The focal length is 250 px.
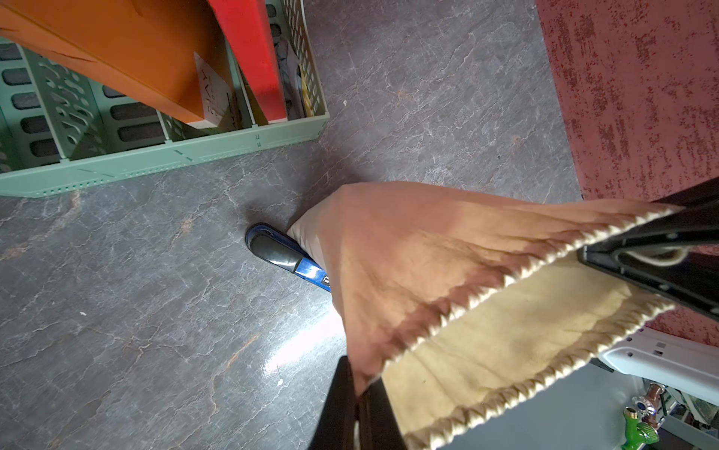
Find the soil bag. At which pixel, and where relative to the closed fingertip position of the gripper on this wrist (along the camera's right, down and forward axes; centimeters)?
(505,335), offset (8.5, 0.9, 4.9)

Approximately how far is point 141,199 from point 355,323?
0.345m

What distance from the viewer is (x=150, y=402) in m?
0.320

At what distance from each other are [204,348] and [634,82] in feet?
2.746

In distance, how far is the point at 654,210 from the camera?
0.107m

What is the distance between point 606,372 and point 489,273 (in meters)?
0.818

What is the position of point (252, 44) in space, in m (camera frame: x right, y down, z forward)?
(-0.055, -0.089, 0.135)

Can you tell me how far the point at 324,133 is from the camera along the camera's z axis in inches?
14.81

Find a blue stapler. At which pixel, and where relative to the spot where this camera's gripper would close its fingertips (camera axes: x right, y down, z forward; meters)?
(281, 253), offset (-0.092, -0.016, 0.211)

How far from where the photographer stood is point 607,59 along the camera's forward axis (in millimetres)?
490

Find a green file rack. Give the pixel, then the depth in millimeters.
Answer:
(156, 156), 254 millimeters

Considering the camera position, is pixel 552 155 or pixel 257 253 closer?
pixel 257 253

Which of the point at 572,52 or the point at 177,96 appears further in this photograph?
the point at 572,52

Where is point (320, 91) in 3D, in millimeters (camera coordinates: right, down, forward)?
(-41, -139, 284)

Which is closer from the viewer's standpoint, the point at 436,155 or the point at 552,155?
the point at 436,155

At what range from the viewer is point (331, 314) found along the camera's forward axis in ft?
1.282

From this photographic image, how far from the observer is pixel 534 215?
0.110m

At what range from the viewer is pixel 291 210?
14.40 inches

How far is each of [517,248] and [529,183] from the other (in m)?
0.509

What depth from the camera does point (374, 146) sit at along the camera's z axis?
0.402m
